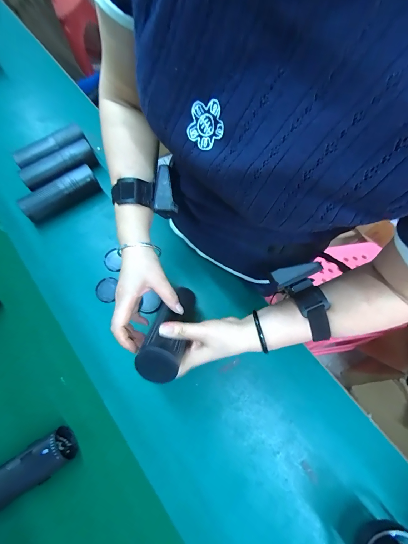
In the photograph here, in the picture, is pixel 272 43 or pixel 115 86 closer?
pixel 272 43

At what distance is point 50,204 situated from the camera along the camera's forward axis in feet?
1.789

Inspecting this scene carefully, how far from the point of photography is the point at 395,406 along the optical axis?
817 mm

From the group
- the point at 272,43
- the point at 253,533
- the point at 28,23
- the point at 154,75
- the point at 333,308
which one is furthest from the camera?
the point at 28,23

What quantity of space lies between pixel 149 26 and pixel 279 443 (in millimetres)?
555

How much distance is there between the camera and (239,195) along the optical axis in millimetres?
218

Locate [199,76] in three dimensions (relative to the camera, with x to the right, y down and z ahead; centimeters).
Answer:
(-0.3, -14.8, 19.3)

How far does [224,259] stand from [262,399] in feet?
0.834

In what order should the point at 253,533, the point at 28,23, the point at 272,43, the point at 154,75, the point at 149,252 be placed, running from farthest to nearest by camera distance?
the point at 28,23, the point at 253,533, the point at 149,252, the point at 154,75, the point at 272,43

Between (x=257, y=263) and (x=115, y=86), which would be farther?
(x=257, y=263)

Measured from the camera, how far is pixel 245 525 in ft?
1.295

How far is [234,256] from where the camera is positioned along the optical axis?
413 mm

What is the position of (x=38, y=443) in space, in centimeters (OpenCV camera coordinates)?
(-26.0, 26.8, 39.9)

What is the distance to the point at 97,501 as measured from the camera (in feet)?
1.364

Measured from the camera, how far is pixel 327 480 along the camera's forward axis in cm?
41.3

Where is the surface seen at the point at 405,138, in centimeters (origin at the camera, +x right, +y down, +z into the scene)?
(10.9, -7.2, 13.8)

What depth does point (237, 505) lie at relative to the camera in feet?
1.317

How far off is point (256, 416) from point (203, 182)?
395mm

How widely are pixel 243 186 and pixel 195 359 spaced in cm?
22.3

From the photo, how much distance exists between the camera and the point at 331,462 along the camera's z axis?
1.391ft

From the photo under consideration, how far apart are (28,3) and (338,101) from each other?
1.542m

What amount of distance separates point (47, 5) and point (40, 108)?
0.541 metres
